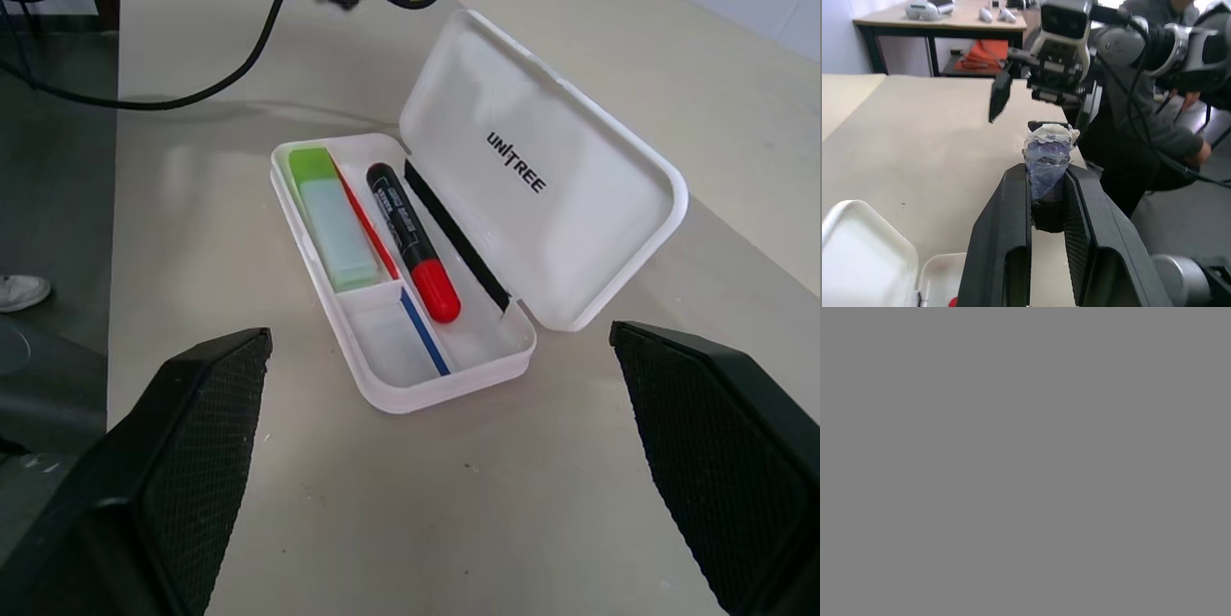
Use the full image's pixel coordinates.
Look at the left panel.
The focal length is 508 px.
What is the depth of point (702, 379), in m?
0.07
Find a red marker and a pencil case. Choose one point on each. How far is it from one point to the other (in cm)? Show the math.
Red marker: at (410, 243), depth ~ 28.3 cm
Pencil case: at (584, 250), depth ~ 24.1 cm
Difference across the image ~ 8.3 cm
Depth difference = 28.3 - 24.1 = 4.2 cm
Straight-line distance = sqrt(difference across the image**2 + depth difference**2) = sqrt(8.3**2 + 4.2**2) = 9.3 cm
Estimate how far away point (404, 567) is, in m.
0.18
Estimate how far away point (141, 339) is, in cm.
24.3
